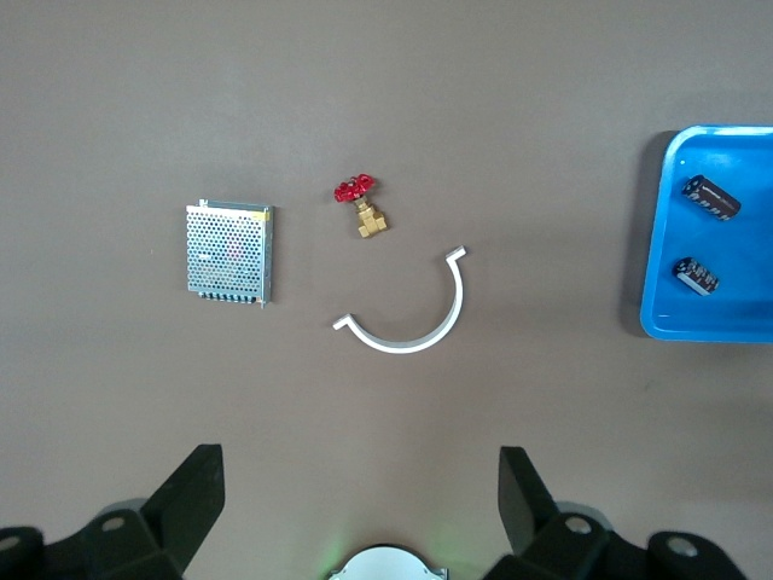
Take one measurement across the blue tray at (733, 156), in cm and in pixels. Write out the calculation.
Physical span ≈ 26.5 cm
Edges: (706, 126), (706, 340)
Span in the image = 340 - 126 = 214 px
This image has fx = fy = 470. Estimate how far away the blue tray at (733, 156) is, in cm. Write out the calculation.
Depth = focal length × physical span / span in the image = 470 × 26.5 / 214 = 58.2 cm
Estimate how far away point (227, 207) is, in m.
0.589
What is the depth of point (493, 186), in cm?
59.5
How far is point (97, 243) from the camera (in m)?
0.631
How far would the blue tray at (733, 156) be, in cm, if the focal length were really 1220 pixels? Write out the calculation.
Depth = focal length × physical span / span in the image = 1220 × 26.5 / 214 = 151.1 cm
